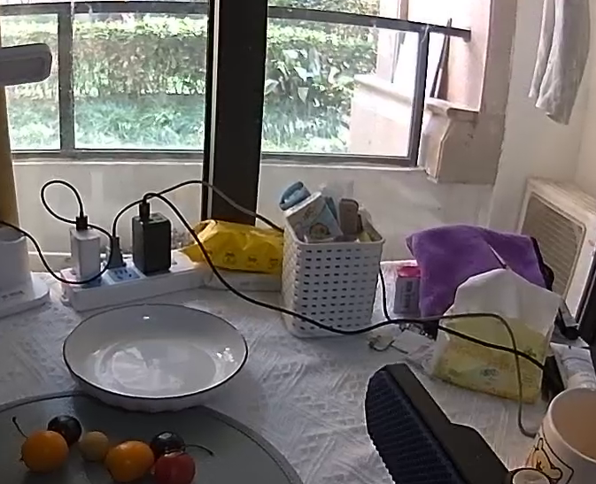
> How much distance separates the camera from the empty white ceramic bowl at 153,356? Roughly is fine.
It's 2ft away.
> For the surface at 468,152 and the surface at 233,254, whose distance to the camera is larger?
The surface at 468,152, it's more distant.
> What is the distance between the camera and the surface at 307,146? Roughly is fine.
Somewhere near 8ft.
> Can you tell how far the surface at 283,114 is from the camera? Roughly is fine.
Depth: 8ft.
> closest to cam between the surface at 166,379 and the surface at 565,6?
Looks like the surface at 166,379.
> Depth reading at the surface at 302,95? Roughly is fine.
That's 8ft.
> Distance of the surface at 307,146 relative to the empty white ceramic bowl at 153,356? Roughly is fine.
Straight line: 6ft.
